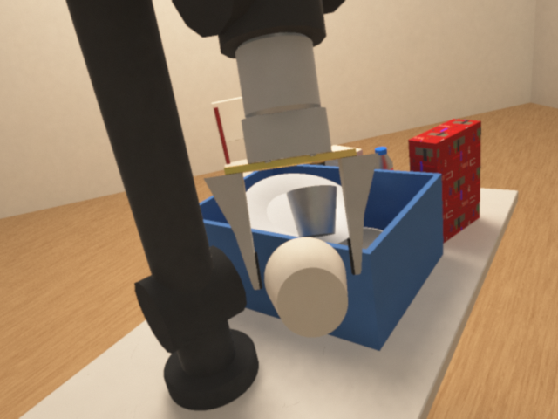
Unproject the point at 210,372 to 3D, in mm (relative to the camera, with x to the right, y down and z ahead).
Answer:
(-96, 230, 632)

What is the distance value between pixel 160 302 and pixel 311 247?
0.905ft

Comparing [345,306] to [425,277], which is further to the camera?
[425,277]

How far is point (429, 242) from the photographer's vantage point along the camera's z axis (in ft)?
2.623

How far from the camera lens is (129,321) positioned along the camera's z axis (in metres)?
2.259

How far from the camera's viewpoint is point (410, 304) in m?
0.755

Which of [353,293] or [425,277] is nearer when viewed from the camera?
[353,293]

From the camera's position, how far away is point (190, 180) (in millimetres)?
539

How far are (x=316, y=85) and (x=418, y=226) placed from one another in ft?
1.569

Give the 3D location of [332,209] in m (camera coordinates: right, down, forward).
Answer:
(0.089, -0.001, 0.737)

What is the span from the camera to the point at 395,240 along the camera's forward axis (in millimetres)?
669

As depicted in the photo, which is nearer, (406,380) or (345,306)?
(345,306)

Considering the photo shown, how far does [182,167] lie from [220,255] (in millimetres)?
155

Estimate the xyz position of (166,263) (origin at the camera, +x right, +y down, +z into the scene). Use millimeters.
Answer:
(-139, 66, 554)

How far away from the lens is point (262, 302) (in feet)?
2.595

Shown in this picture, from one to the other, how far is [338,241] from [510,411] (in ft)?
3.587

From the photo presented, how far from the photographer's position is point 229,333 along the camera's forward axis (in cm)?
65.1

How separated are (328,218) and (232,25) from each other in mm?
456

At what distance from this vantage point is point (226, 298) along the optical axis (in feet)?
1.971

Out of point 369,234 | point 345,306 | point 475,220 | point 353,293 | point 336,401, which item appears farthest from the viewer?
point 475,220

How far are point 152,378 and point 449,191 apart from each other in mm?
640

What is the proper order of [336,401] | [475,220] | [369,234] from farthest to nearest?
1. [475,220]
2. [369,234]
3. [336,401]

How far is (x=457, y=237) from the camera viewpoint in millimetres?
923
